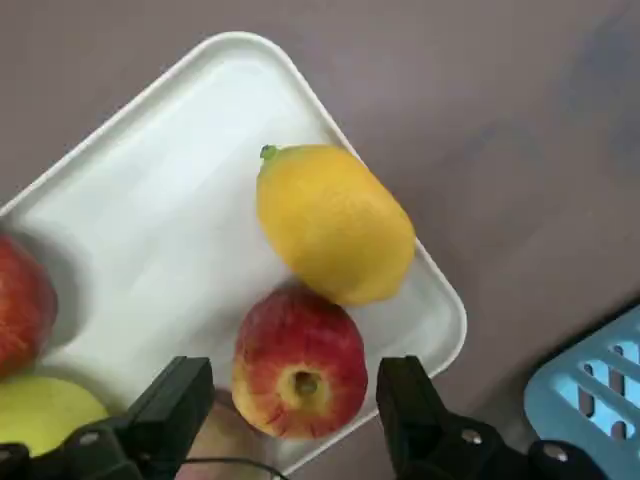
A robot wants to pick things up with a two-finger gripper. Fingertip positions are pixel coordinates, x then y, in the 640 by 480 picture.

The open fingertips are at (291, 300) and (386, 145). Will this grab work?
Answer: Yes

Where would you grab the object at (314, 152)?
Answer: [[267, 269], [388, 162]]

